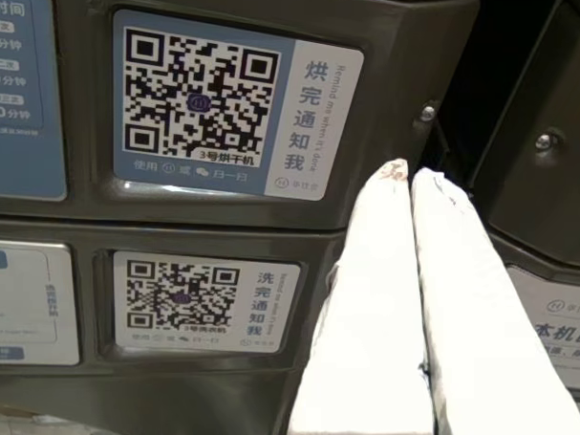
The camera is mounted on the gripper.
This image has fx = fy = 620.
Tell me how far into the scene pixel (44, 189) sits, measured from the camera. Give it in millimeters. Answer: approx. 297 mm
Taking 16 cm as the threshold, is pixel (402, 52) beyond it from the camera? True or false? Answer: true
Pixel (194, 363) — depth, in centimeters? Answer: approx. 41 cm
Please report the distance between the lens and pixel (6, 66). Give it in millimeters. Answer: approx. 253 mm
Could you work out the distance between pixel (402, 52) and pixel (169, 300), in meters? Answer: approx. 0.19 m
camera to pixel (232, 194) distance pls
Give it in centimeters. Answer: approx. 31 cm
